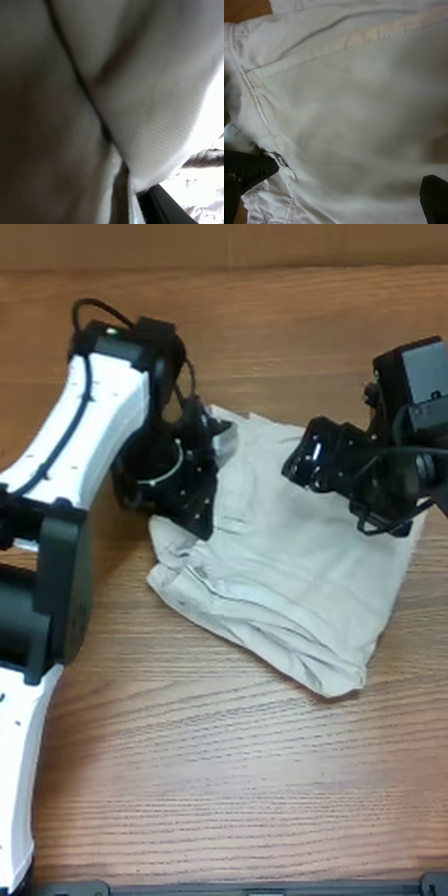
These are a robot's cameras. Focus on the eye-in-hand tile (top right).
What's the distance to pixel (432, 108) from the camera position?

14.5 centimeters

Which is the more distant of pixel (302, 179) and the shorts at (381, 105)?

pixel (302, 179)

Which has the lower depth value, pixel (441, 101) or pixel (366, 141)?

pixel (441, 101)

